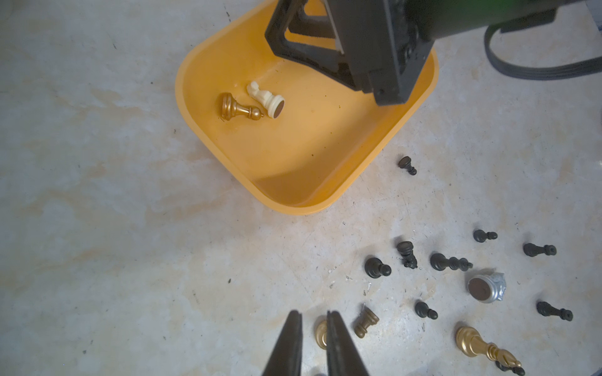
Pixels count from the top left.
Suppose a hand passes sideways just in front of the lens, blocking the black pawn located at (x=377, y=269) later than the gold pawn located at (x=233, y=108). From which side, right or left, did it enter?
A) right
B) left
B) left

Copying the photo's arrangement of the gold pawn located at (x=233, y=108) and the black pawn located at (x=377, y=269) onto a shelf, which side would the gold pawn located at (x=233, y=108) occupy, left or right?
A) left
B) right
A) left

